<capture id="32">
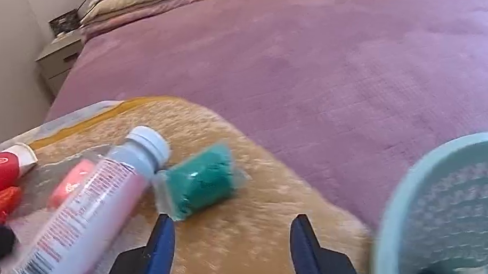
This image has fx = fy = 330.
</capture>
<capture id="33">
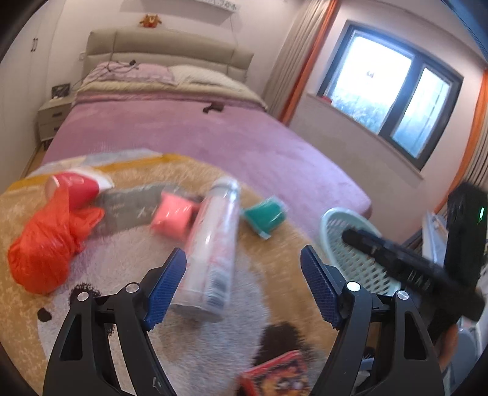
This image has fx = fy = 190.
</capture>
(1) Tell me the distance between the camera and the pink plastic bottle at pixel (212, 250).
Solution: About 153 millimeters
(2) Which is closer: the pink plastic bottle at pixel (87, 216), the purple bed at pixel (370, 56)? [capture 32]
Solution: The pink plastic bottle
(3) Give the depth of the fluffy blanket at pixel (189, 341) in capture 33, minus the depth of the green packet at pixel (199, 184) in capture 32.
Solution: -98 millimeters
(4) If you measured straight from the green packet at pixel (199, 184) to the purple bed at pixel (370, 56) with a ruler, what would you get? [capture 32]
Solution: About 639 millimeters
